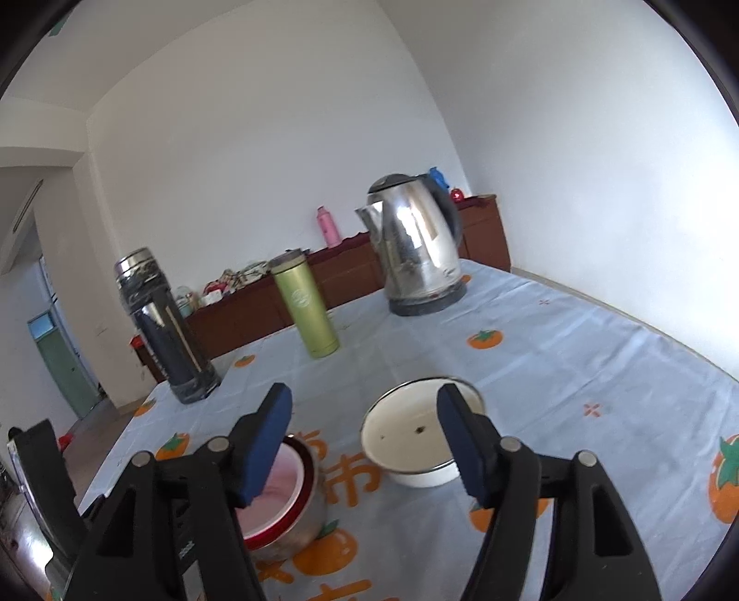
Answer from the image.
Which is the closer of the two, the surface at (240, 144) or the surface at (352, 537)?
the surface at (352, 537)
Pick the nearer of the surface at (395, 359) and the surface at (488, 99).
the surface at (395, 359)
What's nearer the camera in this picture, the surface at (198, 395) or the surface at (597, 292)?
the surface at (198, 395)
From this vantage point, how far off is the surface at (201, 272), in cm?
approximately 240 centimeters
How long would a straight line from the surface at (201, 272) to the surface at (488, 99) be, in cm?
approximately 287 centimeters
In three-dimensional space, how far apart are the surface at (240, 144) and the surface at (198, 395), in cm?
approximately 245 centimeters
